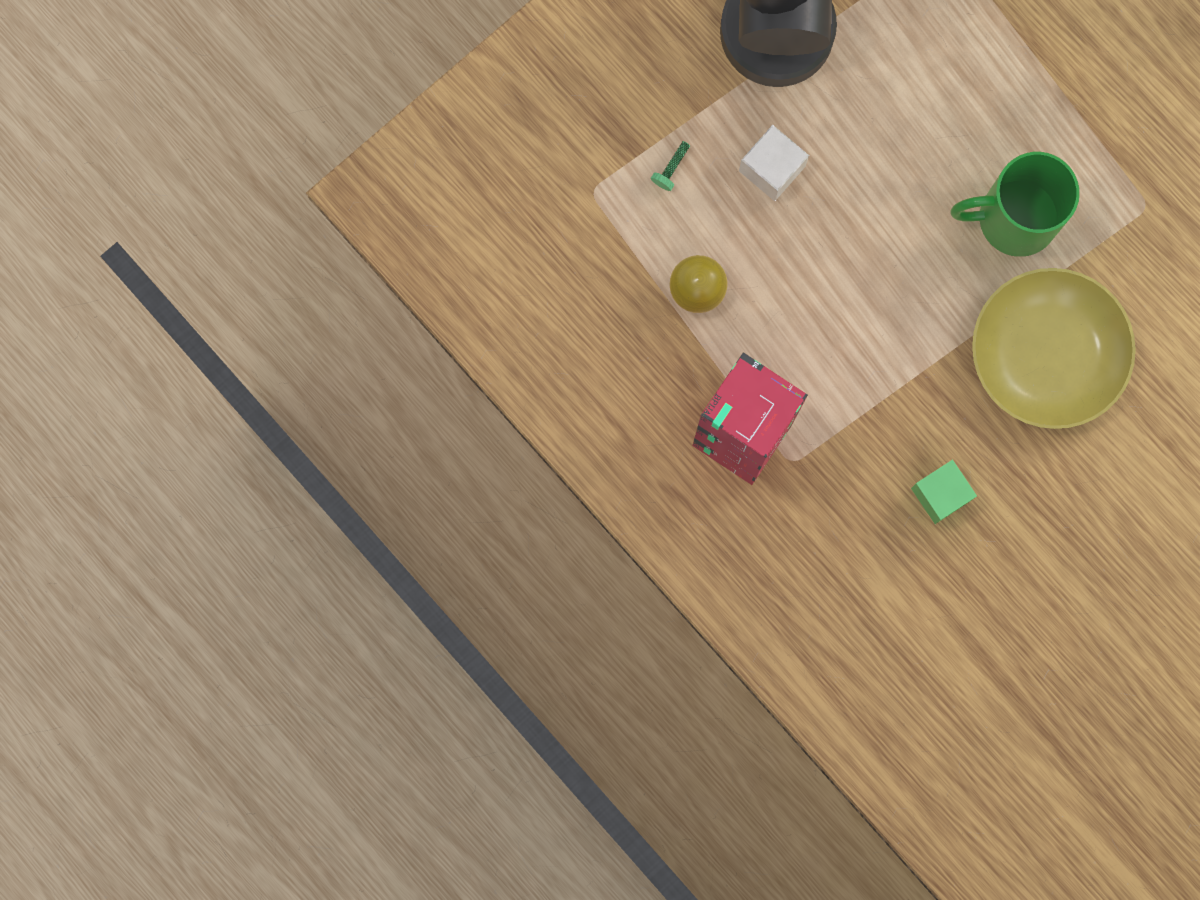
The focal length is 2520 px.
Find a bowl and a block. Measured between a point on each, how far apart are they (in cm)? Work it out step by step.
Bowl: pixel (1053, 348), depth ≈ 247.9 cm
Block: pixel (943, 491), depth ≈ 242.2 cm
Gap across the image ≈ 18.2 cm
Depth gap = 247.9 - 242.2 = 5.7 cm
Total distance = √(gap across the image² + depth gap²) = √(18.2² + 5.7²) = 19.1 cm
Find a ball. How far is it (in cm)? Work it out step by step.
Position in the image: (698, 284)
Opposite edges: (678, 263), (718, 304)
Apparent span = √((718 - 678)² + (304 - 263)²) = 57 px
Actual span ≈ 5.5 cm
Depth = focal length × actual span / apparent span = 2520 × 5.5 / 57 = 243.2 cm
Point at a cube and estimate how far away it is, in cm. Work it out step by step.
Position in the image: (773, 163)
Opposite edges: (755, 184), (792, 141)
Apparent span = √((792 - 755)² + (184 - 141)²) = 57 px
Actual span ≈ 5.4 cm
Depth = focal length × actual span / apparent span = 2520 × 5.4 / 57 = 238.7 cm
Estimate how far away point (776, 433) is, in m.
2.264
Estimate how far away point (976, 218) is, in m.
2.471
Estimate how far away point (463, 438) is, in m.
3.189
